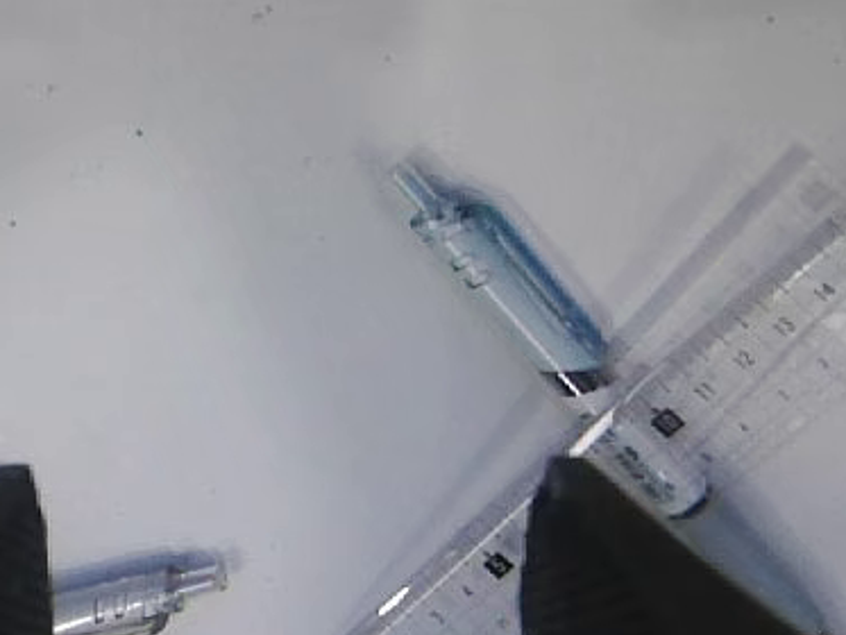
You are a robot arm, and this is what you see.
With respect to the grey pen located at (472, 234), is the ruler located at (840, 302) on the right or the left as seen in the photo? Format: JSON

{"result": "right"}

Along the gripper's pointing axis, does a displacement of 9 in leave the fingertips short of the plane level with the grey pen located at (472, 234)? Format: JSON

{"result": false}

